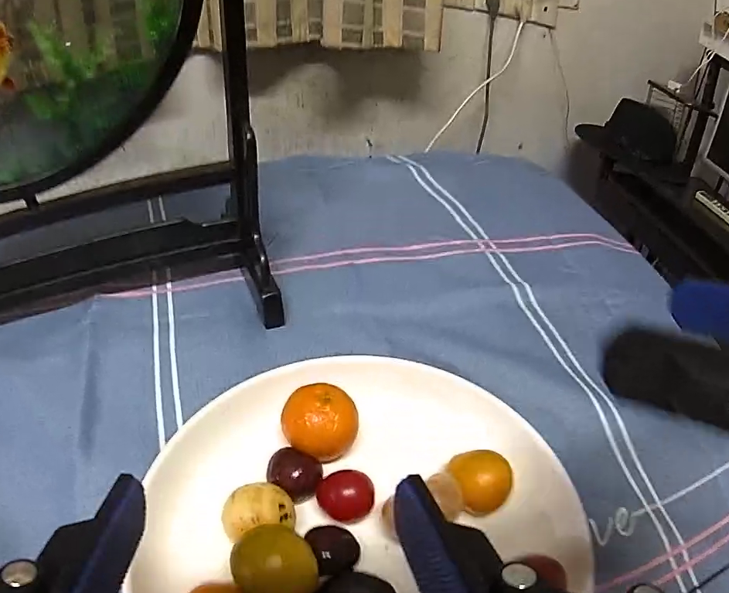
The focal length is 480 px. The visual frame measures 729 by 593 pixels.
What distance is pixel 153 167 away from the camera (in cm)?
95.1

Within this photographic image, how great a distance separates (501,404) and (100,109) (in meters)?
0.335

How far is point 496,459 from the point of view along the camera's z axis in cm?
25.2

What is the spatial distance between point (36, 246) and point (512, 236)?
0.499m

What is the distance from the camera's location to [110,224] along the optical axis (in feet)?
1.484

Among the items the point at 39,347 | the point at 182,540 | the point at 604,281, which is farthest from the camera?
the point at 604,281

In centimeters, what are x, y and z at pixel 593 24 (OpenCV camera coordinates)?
(65.8, -74.5, 103.2)

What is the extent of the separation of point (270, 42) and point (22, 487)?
2.709 feet

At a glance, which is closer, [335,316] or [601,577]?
[601,577]

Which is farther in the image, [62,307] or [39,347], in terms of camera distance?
[62,307]

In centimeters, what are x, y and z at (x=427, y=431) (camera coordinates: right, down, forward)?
(4.2, 8.3, 29.2)

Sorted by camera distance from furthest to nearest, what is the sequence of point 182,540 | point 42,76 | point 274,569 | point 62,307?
point 62,307, point 42,76, point 182,540, point 274,569

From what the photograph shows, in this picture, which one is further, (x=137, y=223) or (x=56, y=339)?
(x=137, y=223)

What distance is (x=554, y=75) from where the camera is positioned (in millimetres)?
1098

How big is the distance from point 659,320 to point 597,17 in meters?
1.057

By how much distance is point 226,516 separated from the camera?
21.1 cm

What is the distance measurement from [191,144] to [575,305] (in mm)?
849

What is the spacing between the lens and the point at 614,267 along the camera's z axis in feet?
1.531

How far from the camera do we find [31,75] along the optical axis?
23.8cm

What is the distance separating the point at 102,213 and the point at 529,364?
455 millimetres

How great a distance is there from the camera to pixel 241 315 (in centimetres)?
37.8

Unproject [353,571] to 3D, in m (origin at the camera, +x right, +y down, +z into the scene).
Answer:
(0.000, 0.135, 0.207)

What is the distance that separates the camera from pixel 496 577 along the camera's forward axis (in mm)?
77
